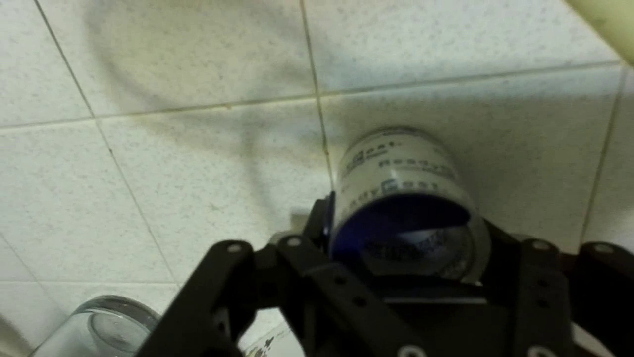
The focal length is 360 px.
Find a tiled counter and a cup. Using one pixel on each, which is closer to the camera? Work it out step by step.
Tiled counter: at (197, 189), depth: about 18.3 cm
Cup: at (395, 169), depth: about 12.6 cm
Compare the depths: 12.6 < 18.3
Answer: cup
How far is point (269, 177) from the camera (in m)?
0.172
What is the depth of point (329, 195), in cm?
17.1
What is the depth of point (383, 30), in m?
0.131
